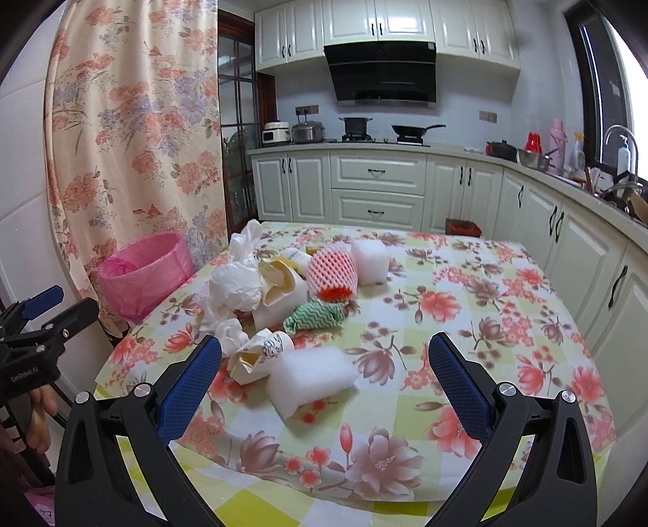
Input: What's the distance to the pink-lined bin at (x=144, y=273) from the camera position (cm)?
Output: 39.1
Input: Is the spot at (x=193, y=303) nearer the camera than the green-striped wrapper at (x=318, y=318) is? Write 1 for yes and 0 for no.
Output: 0
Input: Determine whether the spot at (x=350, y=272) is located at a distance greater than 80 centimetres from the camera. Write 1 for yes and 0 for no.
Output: 0
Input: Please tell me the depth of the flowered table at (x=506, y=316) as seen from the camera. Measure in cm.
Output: 33.4
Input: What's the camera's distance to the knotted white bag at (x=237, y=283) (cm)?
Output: 32.2
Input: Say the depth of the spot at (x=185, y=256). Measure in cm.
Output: 49.9
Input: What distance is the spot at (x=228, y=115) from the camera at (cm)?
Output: 187.9
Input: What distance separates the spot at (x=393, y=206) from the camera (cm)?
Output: 180.5
